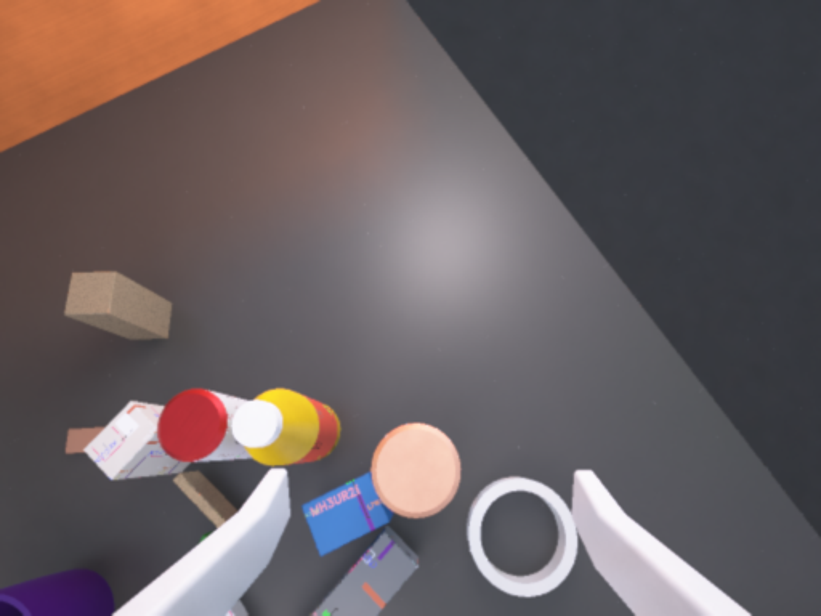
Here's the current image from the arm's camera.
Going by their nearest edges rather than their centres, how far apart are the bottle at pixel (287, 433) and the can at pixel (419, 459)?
4.9 cm
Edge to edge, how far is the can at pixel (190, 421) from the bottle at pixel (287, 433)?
0.5 cm
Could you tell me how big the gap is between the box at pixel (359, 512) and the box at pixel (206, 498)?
7.1 cm
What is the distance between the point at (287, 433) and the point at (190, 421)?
7.7 cm
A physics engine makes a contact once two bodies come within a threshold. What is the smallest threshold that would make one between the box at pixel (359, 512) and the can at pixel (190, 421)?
6.7 cm
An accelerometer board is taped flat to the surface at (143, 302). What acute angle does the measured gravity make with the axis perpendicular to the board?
90°
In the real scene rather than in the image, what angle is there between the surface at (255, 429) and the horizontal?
0°
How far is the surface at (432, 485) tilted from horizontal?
0°
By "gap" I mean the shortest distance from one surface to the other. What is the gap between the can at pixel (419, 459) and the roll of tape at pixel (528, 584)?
3.0 cm
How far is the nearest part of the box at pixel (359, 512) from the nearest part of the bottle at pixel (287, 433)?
3.2 cm
